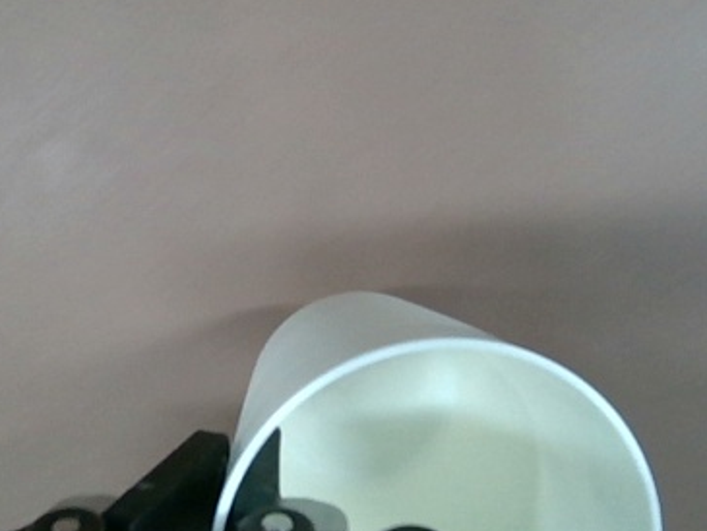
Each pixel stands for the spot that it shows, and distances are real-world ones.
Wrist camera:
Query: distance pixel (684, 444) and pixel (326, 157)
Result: 14.2 cm
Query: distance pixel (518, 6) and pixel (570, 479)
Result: 13.8 cm
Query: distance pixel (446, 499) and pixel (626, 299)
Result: 8.5 cm
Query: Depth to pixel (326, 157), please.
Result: 23.0 cm
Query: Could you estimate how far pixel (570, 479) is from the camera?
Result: 17.9 cm
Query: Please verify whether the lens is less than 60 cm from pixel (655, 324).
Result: Yes
